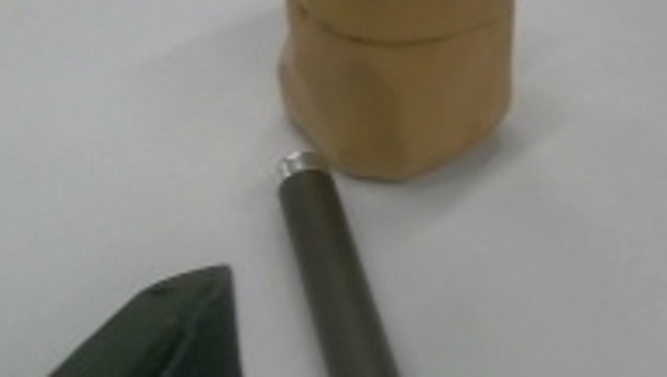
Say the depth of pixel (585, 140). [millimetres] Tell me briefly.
Close to 295 mm.
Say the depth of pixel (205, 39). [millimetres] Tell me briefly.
Close to 328 mm.
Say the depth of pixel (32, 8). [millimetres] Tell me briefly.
Close to 336 mm.
